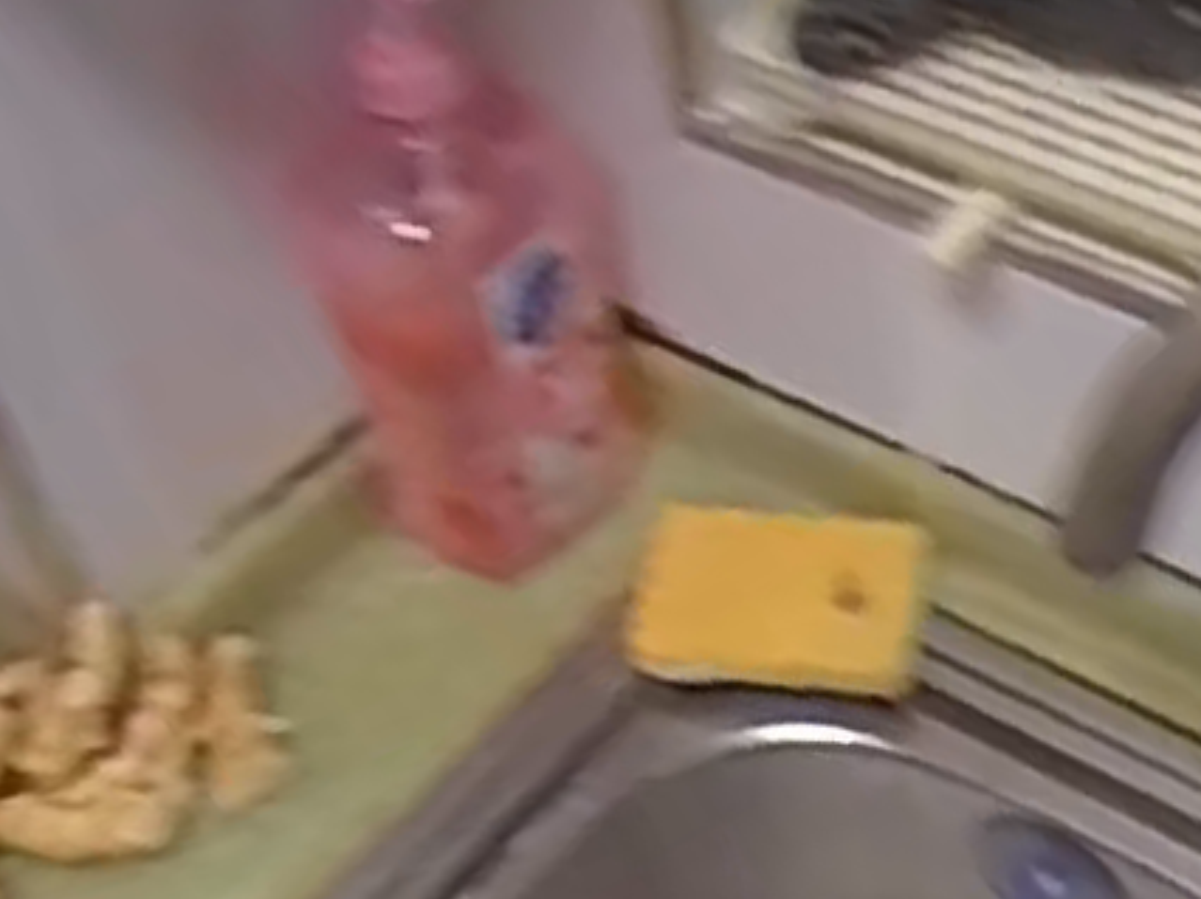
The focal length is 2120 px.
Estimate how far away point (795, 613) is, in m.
0.825
